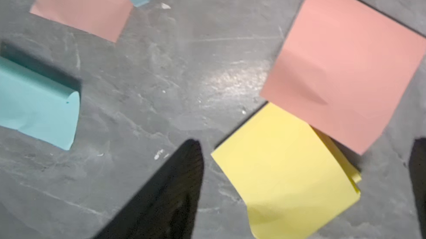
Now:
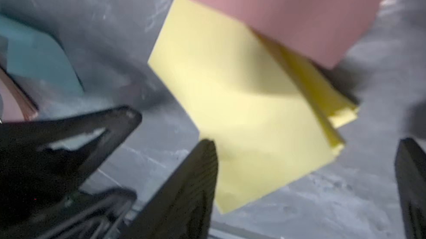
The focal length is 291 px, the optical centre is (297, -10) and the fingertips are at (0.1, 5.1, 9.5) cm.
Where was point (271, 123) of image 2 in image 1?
[315, 187]
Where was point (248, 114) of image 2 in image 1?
[297, 183]
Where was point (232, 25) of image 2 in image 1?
[307, 127]
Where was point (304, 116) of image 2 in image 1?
[342, 178]
